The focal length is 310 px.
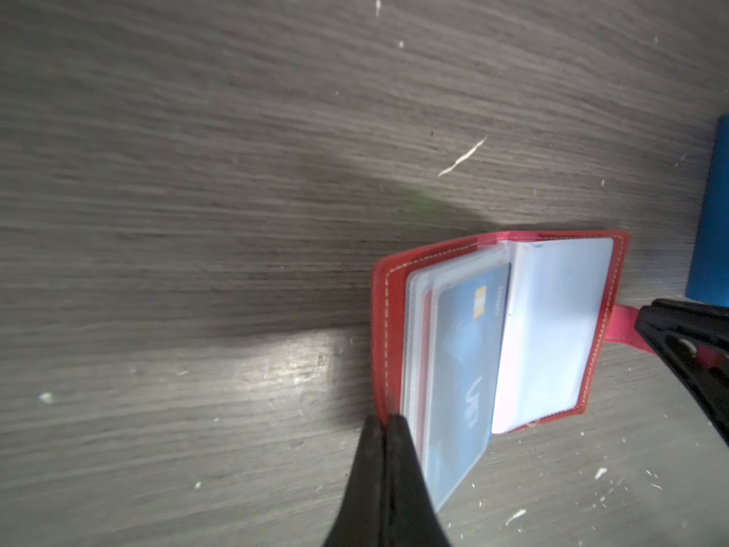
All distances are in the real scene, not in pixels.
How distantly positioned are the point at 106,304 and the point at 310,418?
80 millimetres

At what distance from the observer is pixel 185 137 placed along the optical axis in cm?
9.0

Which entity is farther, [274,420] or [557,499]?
[557,499]

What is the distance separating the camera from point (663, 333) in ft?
0.444

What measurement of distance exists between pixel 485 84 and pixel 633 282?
144 millimetres

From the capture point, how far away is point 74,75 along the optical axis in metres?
0.080

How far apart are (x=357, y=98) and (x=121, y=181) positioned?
0.244ft

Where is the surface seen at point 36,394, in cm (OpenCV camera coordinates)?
(-9.9, 3.4, 9.8)

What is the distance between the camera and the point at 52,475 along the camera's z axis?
106 mm

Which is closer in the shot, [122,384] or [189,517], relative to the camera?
[122,384]

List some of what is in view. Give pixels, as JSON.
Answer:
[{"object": "light blue card", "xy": [464, 360]}]

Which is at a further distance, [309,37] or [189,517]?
[189,517]

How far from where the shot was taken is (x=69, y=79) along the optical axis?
3.16 inches

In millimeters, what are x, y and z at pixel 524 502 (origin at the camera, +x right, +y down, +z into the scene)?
(102, 135, 193)

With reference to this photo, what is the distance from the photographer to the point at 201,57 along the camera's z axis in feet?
0.284

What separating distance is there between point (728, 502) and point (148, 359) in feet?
1.743

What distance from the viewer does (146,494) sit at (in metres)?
0.117

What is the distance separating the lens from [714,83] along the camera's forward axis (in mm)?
149
